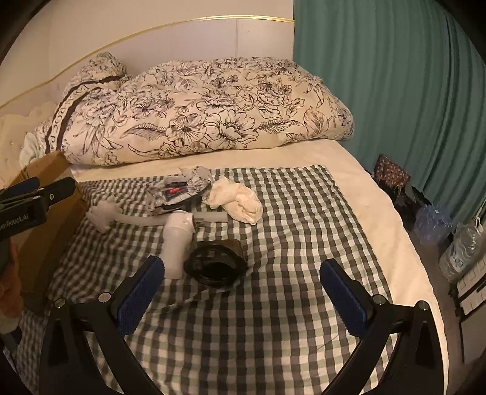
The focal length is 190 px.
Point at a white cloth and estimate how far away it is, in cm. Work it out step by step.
Location: (238, 200)
Opposite edges: (211, 189), (262, 212)
Size in pixels = sqrt((262 - 211)^2 + (212 - 189)^2) = 56 px
True size ≈ 8.4 cm
Distance = focal length * true size / size in pixels = 190 * 8.4 / 56 = 28.5 cm
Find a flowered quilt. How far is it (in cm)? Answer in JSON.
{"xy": [178, 108], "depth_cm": 43.3}
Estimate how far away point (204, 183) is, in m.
0.286
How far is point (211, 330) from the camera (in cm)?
16.9
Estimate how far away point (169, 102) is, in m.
0.437
